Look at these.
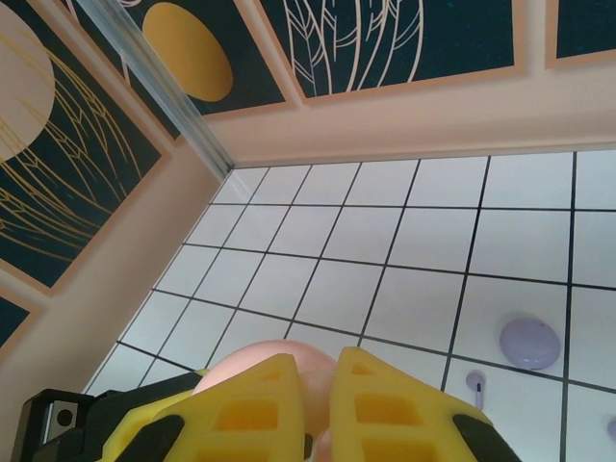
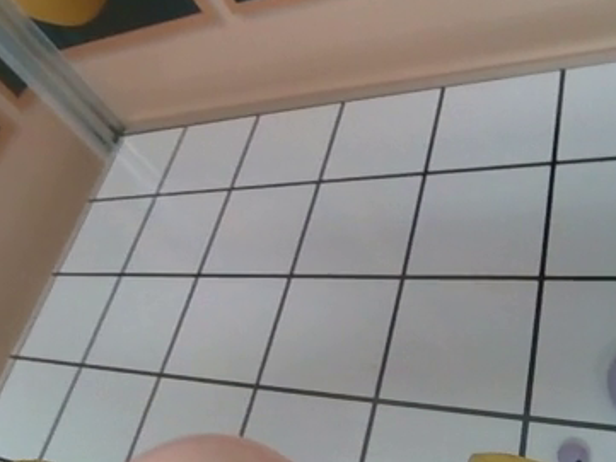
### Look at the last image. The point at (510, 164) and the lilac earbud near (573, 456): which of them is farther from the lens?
the point at (510, 164)

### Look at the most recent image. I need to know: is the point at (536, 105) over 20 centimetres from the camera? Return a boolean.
true

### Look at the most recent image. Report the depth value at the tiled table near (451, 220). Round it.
approximately 53 centimetres

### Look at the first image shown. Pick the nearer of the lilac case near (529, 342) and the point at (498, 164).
the lilac case near (529, 342)

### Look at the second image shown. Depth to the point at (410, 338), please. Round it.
approximately 49 centimetres

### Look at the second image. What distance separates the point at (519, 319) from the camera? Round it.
approximately 46 centimetres

